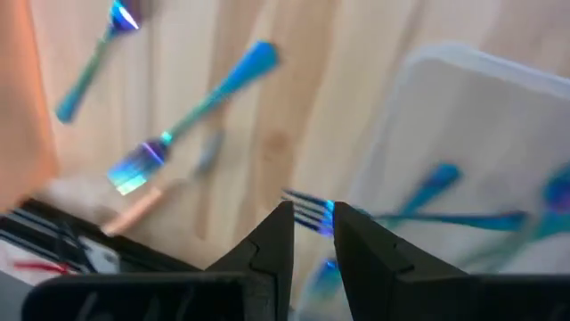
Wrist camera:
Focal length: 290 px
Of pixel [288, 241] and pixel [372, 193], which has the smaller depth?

pixel [288, 241]

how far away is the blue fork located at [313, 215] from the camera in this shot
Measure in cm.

approx. 26.0 centimetres

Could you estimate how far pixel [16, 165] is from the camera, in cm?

approx. 28.2 centimetres

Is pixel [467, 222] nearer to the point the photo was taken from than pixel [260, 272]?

no

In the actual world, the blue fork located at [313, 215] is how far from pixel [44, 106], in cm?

approx. 29.4 centimetres

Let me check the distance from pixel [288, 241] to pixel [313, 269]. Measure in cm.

approx. 22.7 centimetres

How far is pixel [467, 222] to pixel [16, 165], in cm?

approx. 41.5 centimetres

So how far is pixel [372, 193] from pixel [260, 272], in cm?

approx. 19.3 centimetres

